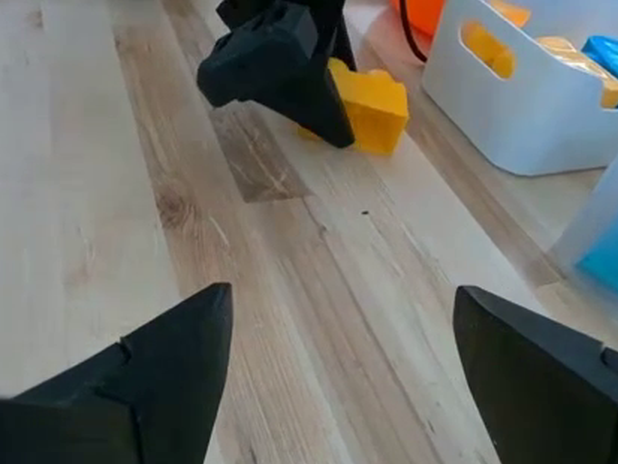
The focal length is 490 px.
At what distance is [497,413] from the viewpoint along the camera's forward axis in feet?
0.29

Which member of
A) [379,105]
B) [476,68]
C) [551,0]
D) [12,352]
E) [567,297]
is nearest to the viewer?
[12,352]

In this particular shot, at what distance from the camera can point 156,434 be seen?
66mm

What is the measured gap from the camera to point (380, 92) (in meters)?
0.31

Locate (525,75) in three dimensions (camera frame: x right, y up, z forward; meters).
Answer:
(0.129, 0.093, 0.290)

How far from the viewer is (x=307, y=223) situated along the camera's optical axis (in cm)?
25.5

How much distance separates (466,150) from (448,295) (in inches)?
5.40

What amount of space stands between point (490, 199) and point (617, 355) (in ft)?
0.80

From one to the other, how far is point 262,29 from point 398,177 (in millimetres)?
127

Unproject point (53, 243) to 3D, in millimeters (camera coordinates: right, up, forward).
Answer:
(-111, -5, 210)

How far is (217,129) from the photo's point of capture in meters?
0.29

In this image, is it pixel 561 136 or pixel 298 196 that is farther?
pixel 561 136

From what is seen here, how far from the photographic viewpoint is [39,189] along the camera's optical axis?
0.749ft

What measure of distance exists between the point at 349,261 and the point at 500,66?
17.4 cm

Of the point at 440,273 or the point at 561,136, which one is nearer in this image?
the point at 440,273

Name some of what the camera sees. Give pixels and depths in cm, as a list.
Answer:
- white bin [569, 84]: 27.7 cm

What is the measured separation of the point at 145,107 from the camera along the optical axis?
291 mm

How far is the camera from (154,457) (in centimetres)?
6.6
